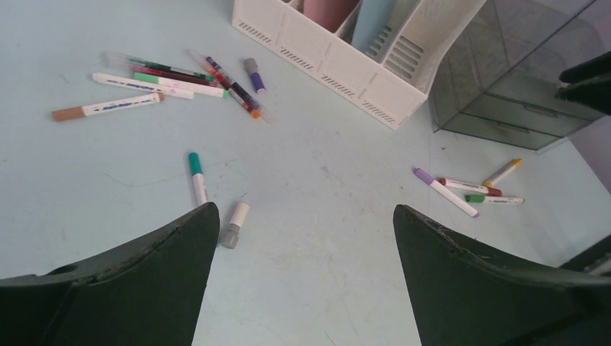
Operator: Is the end effector positioned to the left of the purple-capped marker at pixel <418, 172>?
Robot: Yes.
Operator: If the gripper's fingertips can go 800 millimetres, is the white rack at pixel <270, 19> too far away to reach in a straight line?
Robot: No.
Operator: Is advancing the gripper 500 millimetres enough to take its fingertips past the purple-capped marker at pixel <418, 172>?
Robot: Yes.
Operator: Which way does the white rack at pixel <270, 19> have to go in the picture to reach the purple-capped marker at pixel <418, 172>? Up or down?
Robot: Down.
